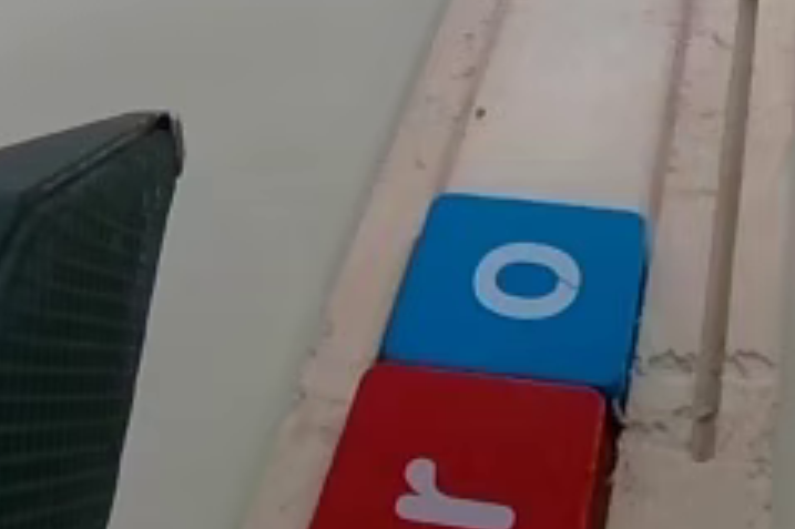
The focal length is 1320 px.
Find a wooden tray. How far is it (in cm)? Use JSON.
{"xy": [617, 44], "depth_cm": 22.7}
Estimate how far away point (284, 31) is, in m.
0.241
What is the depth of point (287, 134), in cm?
21.8
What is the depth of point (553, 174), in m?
0.201
